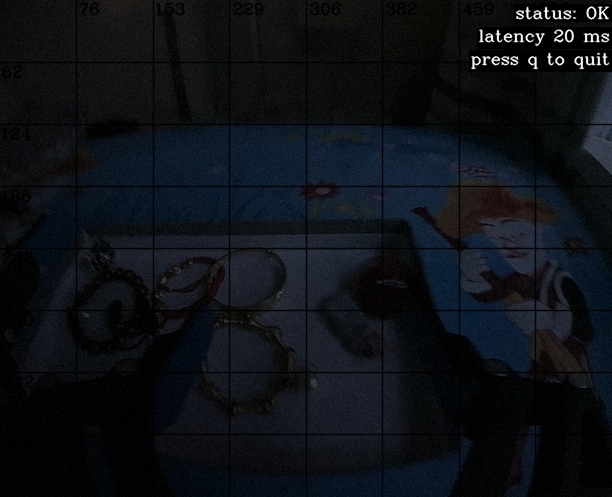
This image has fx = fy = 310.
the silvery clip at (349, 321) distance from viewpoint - 19.2 cm
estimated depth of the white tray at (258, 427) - 15.8 cm
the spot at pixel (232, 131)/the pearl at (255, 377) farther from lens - the spot at pixel (232, 131)
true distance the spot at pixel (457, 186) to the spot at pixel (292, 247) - 20.8 cm
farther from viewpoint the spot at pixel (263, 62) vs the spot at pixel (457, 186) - the spot at pixel (263, 62)
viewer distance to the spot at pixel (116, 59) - 71.3 cm
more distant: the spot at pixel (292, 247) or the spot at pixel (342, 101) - the spot at pixel (342, 101)
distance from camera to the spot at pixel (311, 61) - 74.9 cm
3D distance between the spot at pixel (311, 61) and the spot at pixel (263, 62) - 13.8 cm
